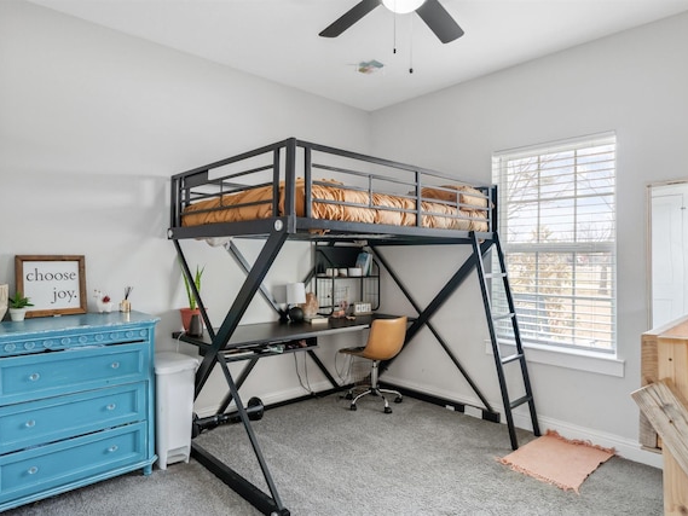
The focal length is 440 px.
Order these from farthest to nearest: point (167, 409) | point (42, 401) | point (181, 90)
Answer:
point (181, 90) → point (167, 409) → point (42, 401)

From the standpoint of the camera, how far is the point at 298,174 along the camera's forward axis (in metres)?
3.98

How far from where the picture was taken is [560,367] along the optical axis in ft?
10.2

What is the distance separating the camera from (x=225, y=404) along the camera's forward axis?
341 cm

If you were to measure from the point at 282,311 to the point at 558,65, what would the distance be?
2.79 meters

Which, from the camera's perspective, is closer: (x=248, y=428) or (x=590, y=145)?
(x=248, y=428)

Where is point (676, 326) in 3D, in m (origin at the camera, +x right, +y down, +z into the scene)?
(1.01, 0.21, 1.34)

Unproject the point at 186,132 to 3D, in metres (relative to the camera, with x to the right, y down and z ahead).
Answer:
(-1.15, -0.92, 3.22)

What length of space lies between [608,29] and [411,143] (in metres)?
1.71

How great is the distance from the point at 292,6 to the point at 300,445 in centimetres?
276

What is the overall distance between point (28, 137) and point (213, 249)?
1.32 meters

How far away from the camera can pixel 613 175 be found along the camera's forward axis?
9.50 ft

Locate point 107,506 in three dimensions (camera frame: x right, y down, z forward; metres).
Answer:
(-1.19, 1.25, 2.21)

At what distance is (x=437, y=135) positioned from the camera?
12.8 feet

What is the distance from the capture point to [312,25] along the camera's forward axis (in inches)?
111

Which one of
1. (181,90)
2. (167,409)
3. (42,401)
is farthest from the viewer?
(181,90)

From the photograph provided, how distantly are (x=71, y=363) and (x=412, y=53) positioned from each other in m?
2.92

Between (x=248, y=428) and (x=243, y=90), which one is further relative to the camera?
(x=243, y=90)

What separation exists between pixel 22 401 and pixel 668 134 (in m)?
3.82

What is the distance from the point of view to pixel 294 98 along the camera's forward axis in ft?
12.7

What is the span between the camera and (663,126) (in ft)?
8.77

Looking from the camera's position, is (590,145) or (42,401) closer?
(42,401)

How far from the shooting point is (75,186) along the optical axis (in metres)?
2.75
